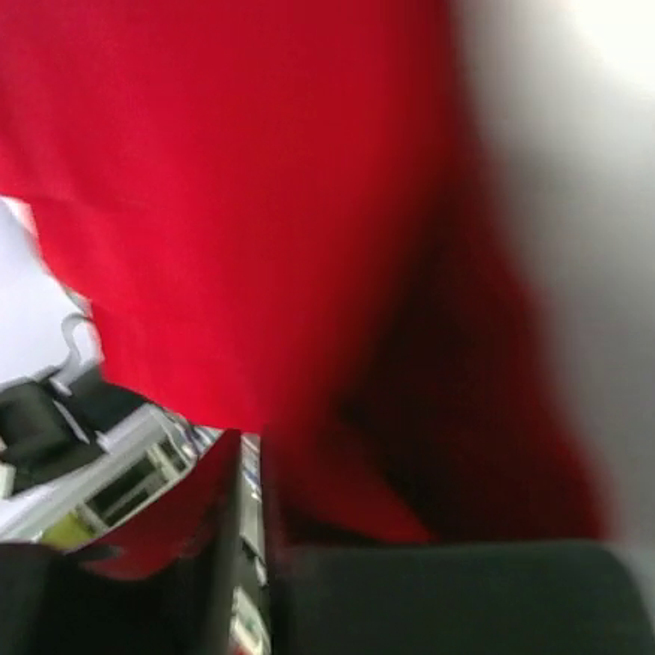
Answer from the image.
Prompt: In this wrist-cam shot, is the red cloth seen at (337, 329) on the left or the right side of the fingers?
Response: right

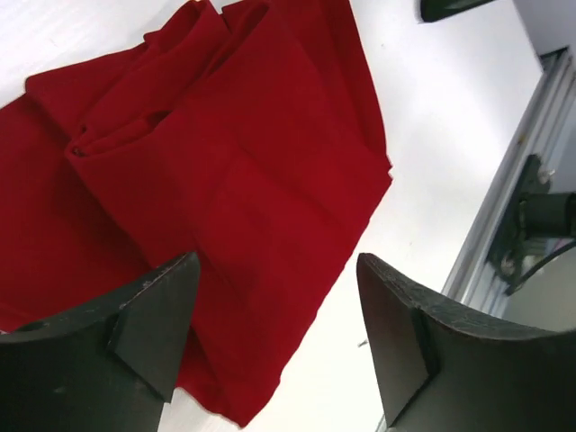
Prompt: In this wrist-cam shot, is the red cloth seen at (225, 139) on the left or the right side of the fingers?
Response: left

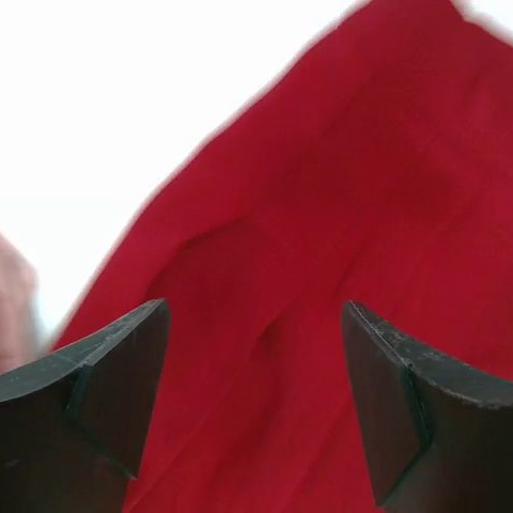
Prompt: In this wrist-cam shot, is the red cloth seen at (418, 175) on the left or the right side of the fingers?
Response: right

